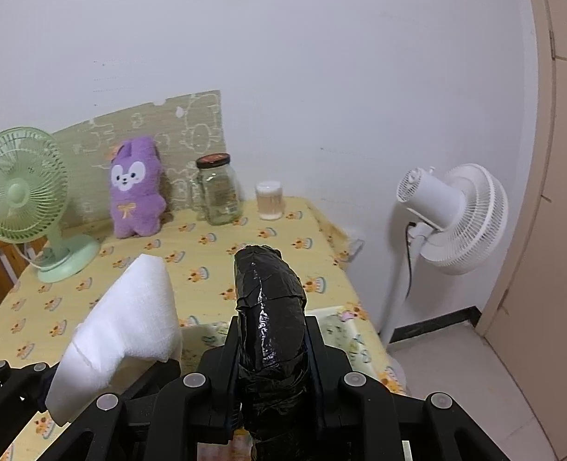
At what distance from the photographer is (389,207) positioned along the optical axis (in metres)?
0.78

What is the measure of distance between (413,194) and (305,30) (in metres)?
0.44

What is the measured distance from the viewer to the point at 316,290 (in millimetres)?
402

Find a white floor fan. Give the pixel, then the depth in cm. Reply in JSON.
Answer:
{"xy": [456, 214], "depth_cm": 58.1}

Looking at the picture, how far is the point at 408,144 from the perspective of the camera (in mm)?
700

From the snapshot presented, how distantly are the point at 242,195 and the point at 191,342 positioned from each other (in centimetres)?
51.6

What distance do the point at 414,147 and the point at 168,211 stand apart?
67.5 centimetres

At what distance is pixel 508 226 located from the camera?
87.6 centimetres

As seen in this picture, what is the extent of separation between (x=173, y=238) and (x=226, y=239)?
11.6 centimetres

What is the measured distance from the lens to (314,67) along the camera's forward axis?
1.906ft

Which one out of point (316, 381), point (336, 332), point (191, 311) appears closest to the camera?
point (316, 381)

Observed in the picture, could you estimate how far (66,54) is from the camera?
437 millimetres

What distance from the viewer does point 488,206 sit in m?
0.50

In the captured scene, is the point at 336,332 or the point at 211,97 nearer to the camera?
the point at 336,332

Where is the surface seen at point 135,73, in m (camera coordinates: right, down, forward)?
(-0.328, -0.364, 0.515)

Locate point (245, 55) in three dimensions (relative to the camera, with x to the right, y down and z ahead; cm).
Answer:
(-8.0, -39.2, 54.6)

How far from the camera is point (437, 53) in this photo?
1.906 ft

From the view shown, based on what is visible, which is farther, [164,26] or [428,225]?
[428,225]
